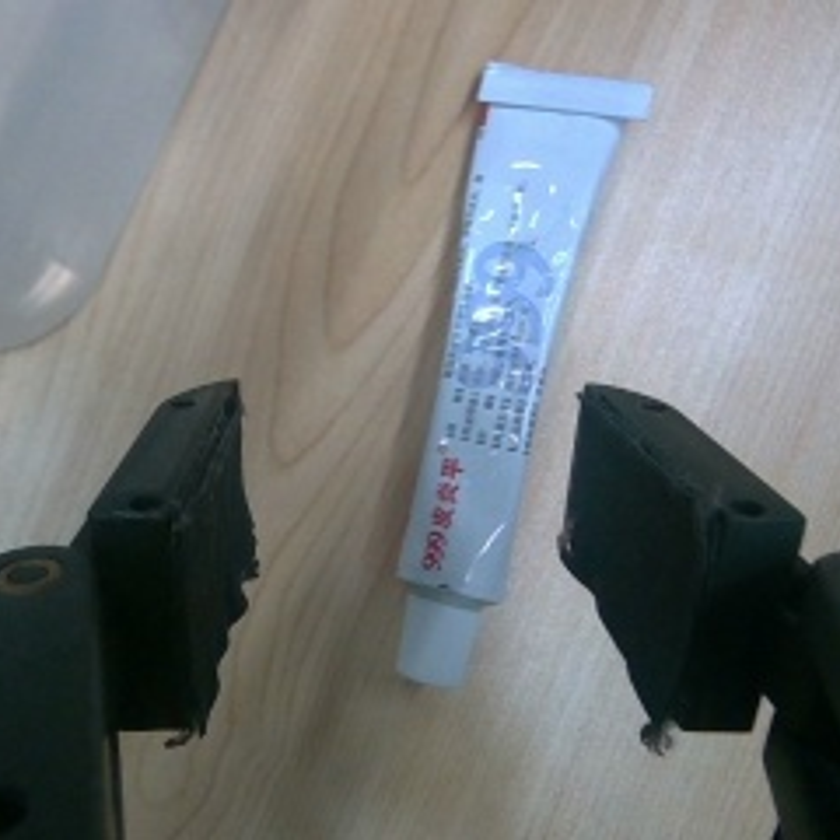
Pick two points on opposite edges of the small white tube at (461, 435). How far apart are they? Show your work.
Physical size ≈ 12.1 cm
Opposite edges: (399, 644), (569, 77)
Size in pixels = sqrt((569 - 399)^2 + (644 - 77)^2) = 592 px
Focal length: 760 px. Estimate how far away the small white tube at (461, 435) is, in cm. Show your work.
Distance = focal length * physical size / size in pixels = 760 * 12.1 / 592 = 15.5 cm
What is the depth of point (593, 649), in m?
0.161
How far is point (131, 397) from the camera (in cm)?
16.7
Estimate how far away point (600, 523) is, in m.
0.097
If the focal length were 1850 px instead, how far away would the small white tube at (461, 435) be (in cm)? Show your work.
Distance = focal length * physical size / size in pixels = 1850 * 12.1 / 592 = 37.8 cm
